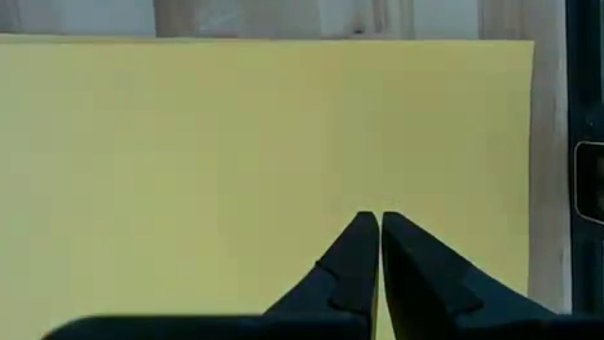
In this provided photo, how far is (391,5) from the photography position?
222mm

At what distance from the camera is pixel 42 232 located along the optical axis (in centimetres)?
23.6

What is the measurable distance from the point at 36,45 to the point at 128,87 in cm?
5.0

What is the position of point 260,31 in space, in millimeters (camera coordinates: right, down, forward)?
(-21, -74, 224)

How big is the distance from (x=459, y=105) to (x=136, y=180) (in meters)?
0.179

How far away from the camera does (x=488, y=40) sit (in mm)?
219

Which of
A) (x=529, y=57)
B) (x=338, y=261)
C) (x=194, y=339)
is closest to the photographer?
(x=194, y=339)

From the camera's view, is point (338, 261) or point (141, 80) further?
point (141, 80)

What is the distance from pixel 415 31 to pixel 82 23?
0.176 metres

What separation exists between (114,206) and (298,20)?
0.139 m

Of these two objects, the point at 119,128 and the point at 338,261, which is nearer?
the point at 338,261

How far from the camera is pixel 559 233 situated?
9.01 inches

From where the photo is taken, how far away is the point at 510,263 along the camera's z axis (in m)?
0.232

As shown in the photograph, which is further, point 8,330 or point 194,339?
point 8,330

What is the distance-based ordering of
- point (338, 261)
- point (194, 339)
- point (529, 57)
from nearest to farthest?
1. point (194, 339)
2. point (338, 261)
3. point (529, 57)

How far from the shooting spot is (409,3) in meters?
0.222

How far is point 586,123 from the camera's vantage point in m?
0.217

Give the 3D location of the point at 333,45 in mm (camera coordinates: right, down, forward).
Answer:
(17, -66, 222)

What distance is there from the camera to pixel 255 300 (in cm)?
23.7

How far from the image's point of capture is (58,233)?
236 millimetres

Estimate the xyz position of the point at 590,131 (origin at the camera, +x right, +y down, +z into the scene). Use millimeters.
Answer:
(160, -21, 216)

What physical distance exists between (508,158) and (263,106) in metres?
0.139

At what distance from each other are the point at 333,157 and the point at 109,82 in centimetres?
12.3
